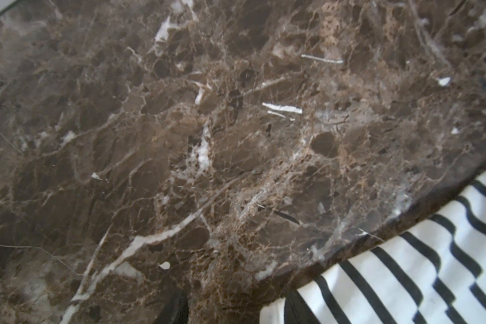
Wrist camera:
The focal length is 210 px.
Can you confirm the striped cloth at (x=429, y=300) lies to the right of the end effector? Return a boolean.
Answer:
true
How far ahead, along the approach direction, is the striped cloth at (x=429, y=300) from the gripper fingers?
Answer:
1.1 cm
